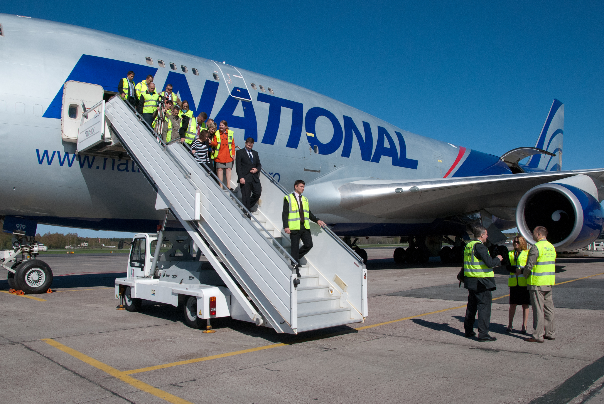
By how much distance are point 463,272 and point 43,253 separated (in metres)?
41.5

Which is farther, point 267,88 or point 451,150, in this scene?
point 451,150

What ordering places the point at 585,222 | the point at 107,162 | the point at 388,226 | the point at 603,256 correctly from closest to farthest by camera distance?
1. the point at 107,162
2. the point at 585,222
3. the point at 388,226
4. the point at 603,256

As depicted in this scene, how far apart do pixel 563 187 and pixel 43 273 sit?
40.3 feet

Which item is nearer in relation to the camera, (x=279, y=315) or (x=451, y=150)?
(x=279, y=315)

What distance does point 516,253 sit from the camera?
232 inches

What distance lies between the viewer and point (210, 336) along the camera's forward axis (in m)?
5.69

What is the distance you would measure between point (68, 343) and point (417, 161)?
41.4ft

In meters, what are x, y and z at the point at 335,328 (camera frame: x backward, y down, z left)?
(-6.14, 1.77, -0.47)

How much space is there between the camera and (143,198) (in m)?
8.97

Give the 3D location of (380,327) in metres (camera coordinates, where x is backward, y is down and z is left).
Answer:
(-6.14, 1.75, -1.10)

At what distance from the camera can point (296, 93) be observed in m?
11.7

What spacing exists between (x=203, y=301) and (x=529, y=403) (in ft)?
12.8

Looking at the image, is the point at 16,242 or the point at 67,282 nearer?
the point at 16,242

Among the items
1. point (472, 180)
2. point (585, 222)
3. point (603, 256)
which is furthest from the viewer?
point (603, 256)

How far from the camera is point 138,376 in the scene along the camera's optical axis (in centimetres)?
398

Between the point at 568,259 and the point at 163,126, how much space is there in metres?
22.1

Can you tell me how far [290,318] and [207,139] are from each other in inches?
149

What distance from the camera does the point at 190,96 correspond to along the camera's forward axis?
30.1 feet

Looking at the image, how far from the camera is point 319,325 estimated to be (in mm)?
5282

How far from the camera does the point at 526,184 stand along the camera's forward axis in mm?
12577

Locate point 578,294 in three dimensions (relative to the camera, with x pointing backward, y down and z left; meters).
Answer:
(-8.76, 1.86, -5.55)

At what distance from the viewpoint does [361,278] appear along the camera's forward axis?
585 cm
